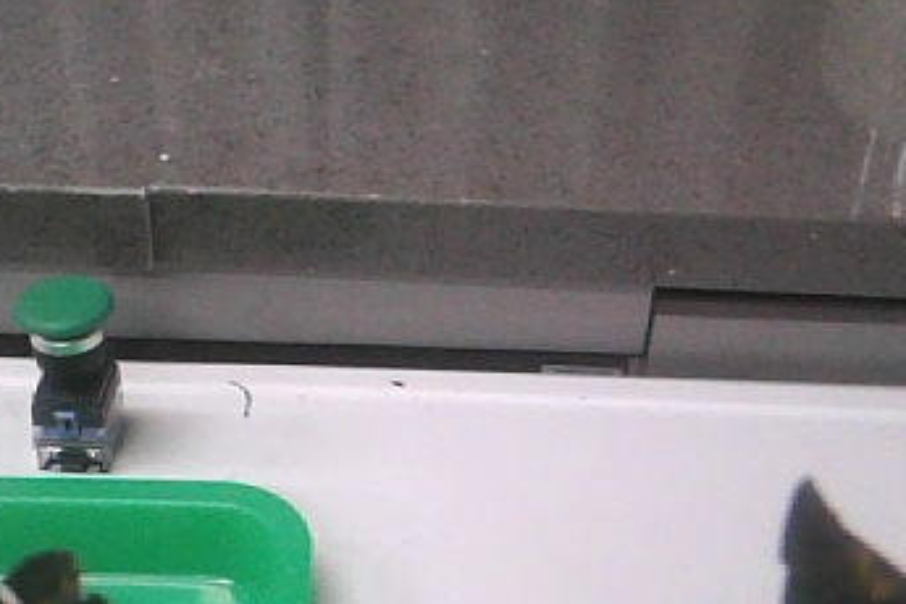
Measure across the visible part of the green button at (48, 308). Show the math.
True span ≈ 3.7 cm
Opposite edges: (14, 308), (111, 308)
Apparent span = 111 - 14 = 97 px
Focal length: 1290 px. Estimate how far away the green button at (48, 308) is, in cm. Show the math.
Depth = focal length × true span / apparent span = 1290 × 3.7 / 97 = 49.2 cm
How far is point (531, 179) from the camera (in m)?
0.57
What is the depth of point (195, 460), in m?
0.55
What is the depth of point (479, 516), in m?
0.53
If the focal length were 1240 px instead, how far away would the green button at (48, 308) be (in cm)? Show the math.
Depth = focal length × true span / apparent span = 1240 × 3.7 / 97 = 47.3 cm
